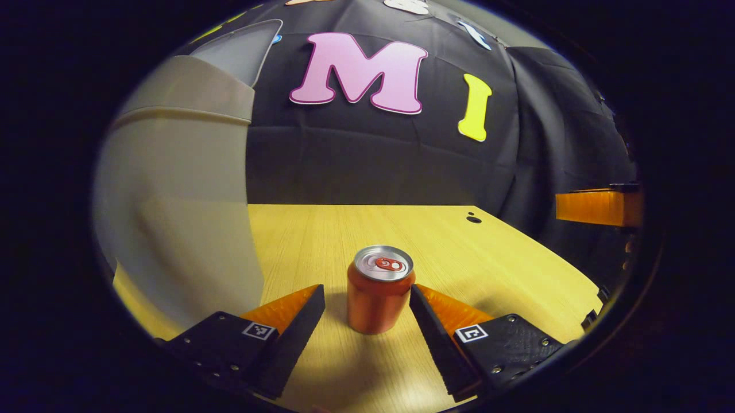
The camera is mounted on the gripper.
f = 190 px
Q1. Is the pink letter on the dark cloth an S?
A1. No, the pink letter is an M.

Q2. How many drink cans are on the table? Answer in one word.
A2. One

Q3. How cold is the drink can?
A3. Can't tell from the photo.

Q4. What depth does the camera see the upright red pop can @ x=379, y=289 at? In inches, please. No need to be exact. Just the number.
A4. 6

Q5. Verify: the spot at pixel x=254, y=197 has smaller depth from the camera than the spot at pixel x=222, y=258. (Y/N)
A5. N.

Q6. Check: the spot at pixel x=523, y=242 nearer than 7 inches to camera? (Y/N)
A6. N.

